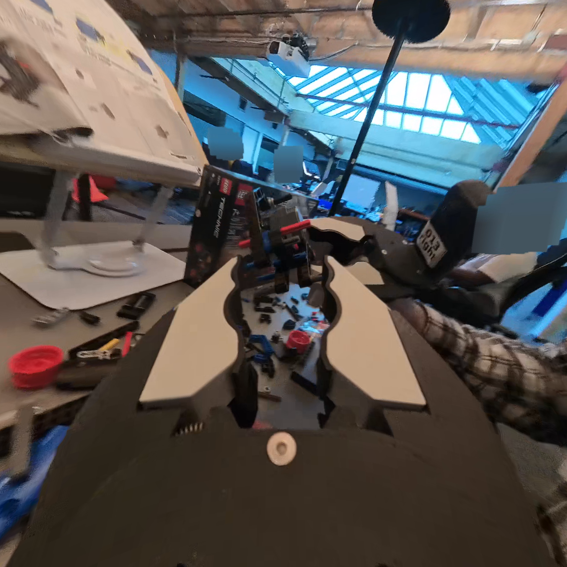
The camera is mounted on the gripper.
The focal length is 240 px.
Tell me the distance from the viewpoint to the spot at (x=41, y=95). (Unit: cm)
About 21 cm from the camera.
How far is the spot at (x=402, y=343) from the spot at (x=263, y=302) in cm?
Around 36 cm, point to point.
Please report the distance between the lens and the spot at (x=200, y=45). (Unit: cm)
I'd say 496 cm.
